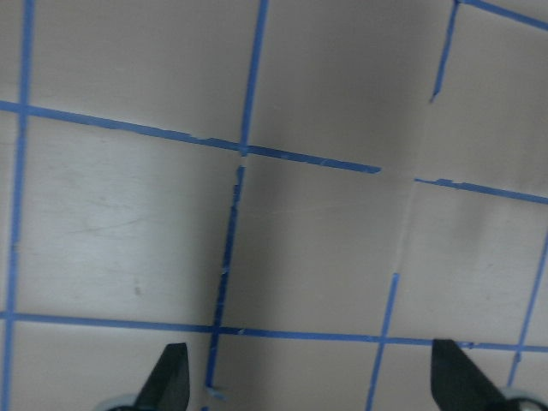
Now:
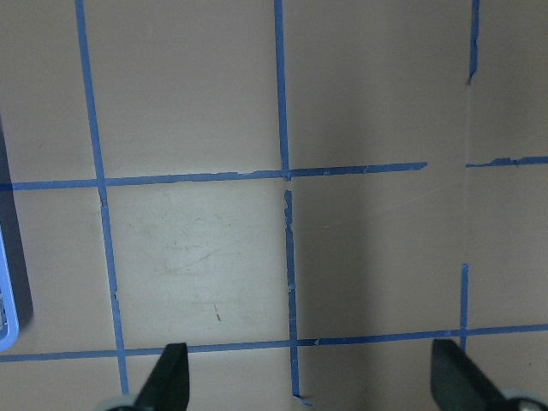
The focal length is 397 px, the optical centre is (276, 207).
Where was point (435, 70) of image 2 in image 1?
[405, 80]
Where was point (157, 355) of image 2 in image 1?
[54, 325]
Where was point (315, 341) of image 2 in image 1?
[239, 330]
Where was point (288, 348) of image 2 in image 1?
[209, 334]
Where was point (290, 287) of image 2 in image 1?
[224, 269]
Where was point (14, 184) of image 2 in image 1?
out of view
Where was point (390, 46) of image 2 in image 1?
[370, 45]
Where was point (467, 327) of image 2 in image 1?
[387, 335]
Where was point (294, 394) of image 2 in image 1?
[207, 384]
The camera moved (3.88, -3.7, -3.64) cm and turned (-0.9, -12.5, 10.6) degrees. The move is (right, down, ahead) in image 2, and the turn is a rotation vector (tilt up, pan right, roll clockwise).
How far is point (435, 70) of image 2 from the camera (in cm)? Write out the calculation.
In image 1: (405, 80)
Lens distortion: small
Corrected for the turn = (405, 80) rotated by (0.9, 12.5, -10.6) degrees = (480, 28)
Shift in x = 480 - 435 = 45 px
Pixels from centre = 480 - 276 = 204 px
Depth = (focal length * move right - pixels from centre * move ahead) / shift = (397 * 3.88 - 204 * (-3.64)) / 45 = (1540.36 - (-742.56)) / 45 = 2282.92 / 45 = 50.7 cm
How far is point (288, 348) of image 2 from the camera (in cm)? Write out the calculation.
In image 1: (209, 334)
Lens distortion: small
Corrected for the turn = (209, 334) rotated by (0.9, 12.5, -10.6) degrees = (319, 328)
Shift in x = 319 - 288 = 31 px
Pixels from centre = 319 - 276 = 43 px
Depth = (focal length * move right - pixels from centre * move ahead) / shift = (397 * 3.88 - 43 * (-3.64)) / 31 = (1540.36 - (-156.52)) / 31 = 1696.88 / 31 = 54.7 cm
